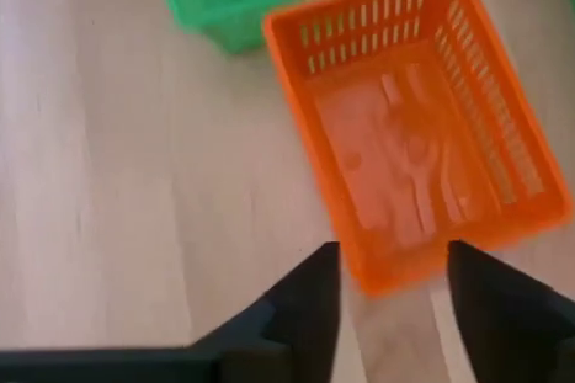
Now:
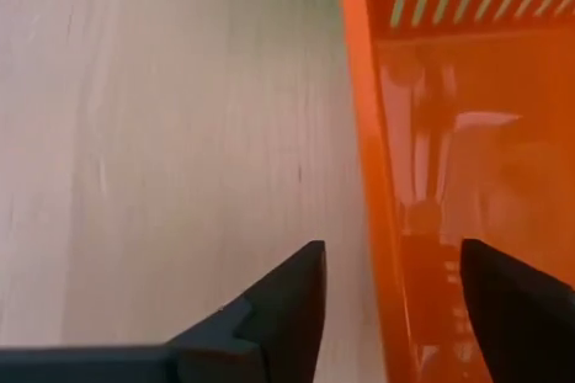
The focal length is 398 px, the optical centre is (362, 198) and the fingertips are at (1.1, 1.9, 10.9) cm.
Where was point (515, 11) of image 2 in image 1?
[372, 47]
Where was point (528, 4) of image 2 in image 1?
[376, 42]
